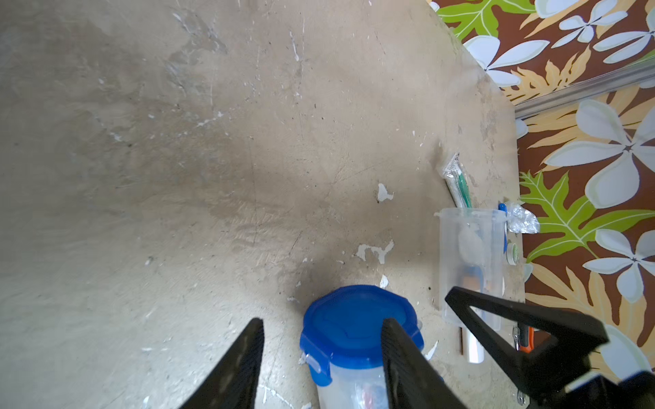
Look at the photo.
Horizontally, the lid near [344, 317] is offset from the gripper to the right.
Looking down the gripper's axis, the fingertips are behind the lid near [344, 317] by 5 cm.
